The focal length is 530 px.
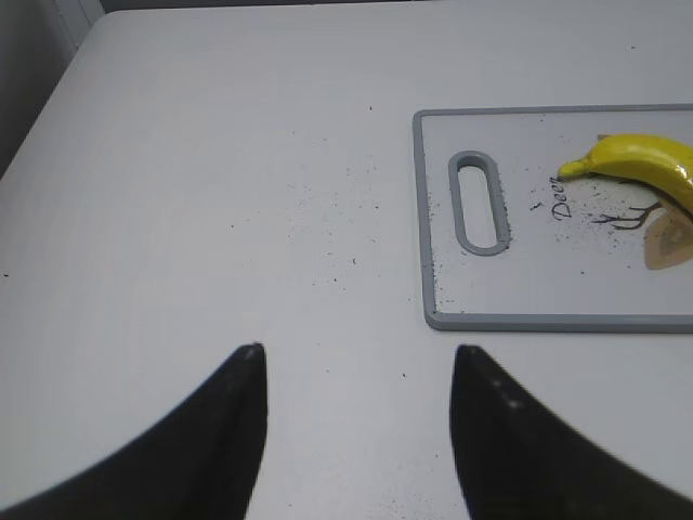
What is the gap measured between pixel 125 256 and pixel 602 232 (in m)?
0.368

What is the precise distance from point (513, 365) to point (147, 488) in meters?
0.316

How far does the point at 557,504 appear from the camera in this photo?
0.064 metres

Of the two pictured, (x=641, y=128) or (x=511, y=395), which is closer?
(x=511, y=395)

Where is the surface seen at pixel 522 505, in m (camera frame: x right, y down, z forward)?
(0.025, 0.037, 0.077)

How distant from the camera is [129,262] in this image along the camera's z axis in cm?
41.5

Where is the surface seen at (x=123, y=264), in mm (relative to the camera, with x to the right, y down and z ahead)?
(-175, 17, 414)

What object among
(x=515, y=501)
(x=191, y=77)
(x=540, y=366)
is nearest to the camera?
(x=515, y=501)

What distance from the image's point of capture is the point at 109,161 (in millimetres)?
487

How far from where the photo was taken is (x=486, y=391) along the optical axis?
0.095m

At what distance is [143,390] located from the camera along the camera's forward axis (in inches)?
13.80

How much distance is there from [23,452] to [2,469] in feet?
0.045

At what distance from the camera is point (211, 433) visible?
3.20 inches

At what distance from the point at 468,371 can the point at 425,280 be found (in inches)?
11.23

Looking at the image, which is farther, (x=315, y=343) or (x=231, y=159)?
(x=231, y=159)

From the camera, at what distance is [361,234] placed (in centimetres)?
42.1

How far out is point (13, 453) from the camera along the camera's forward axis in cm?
33.0

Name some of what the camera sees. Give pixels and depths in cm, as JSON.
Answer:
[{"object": "board", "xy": [433, 217], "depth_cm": 42.3}]
